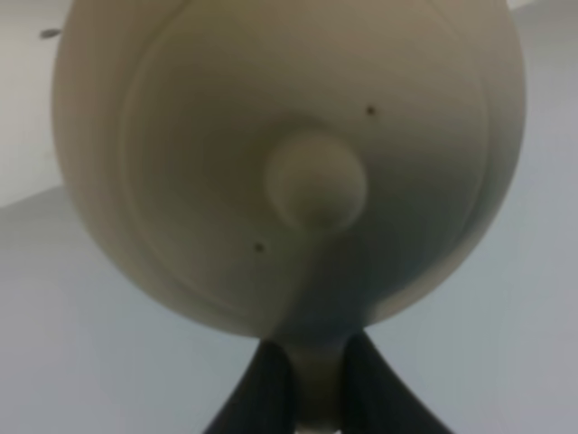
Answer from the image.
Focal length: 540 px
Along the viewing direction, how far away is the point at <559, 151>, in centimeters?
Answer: 36.2
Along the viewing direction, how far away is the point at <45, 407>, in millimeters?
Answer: 407
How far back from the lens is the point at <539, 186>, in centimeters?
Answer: 36.8
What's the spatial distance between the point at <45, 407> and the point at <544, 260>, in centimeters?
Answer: 37.3
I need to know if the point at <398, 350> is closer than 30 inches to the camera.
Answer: Yep.
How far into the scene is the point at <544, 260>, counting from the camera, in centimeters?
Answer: 37.8
